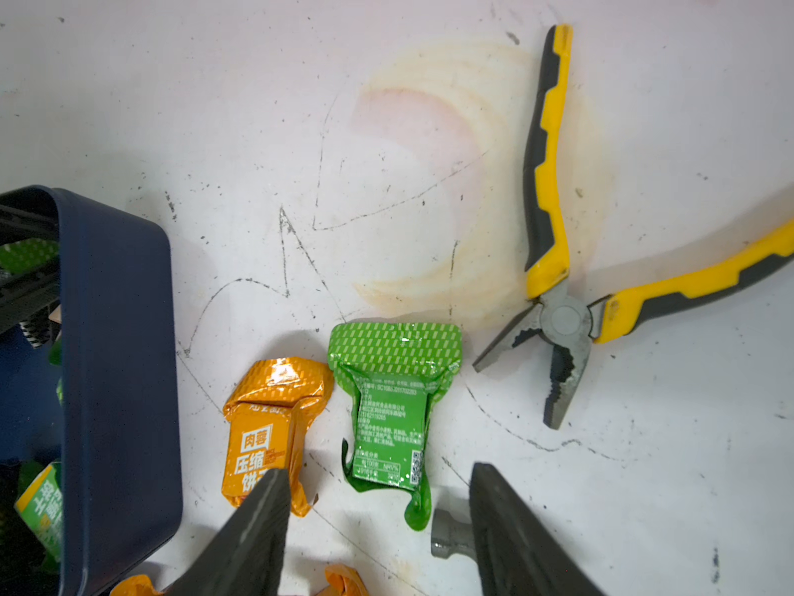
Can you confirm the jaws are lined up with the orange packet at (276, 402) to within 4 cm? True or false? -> False
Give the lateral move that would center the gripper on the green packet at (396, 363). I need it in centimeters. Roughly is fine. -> 1 cm right
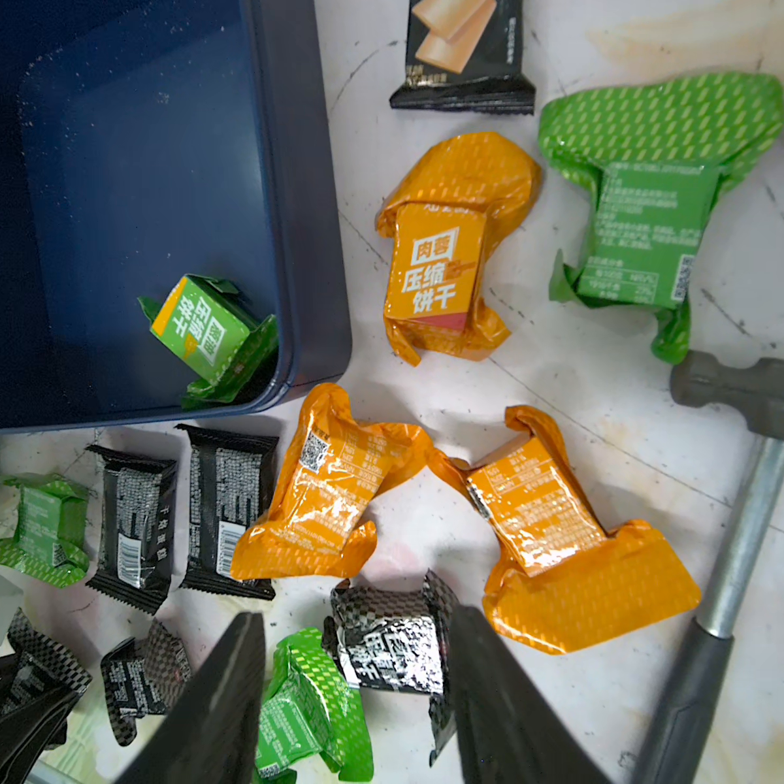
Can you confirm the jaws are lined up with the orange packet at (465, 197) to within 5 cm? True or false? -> False
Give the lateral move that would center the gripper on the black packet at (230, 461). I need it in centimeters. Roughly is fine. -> 6 cm left
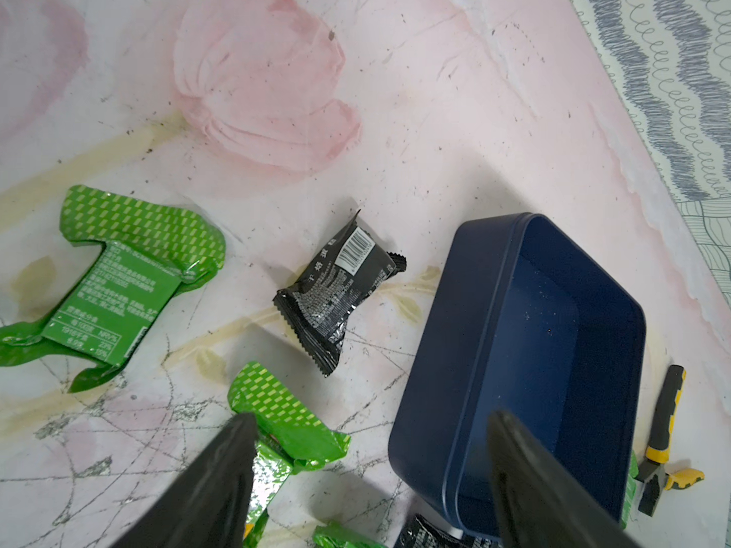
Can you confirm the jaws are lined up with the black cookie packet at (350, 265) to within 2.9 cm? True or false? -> True
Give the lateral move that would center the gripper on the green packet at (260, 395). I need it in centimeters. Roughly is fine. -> 5 cm left
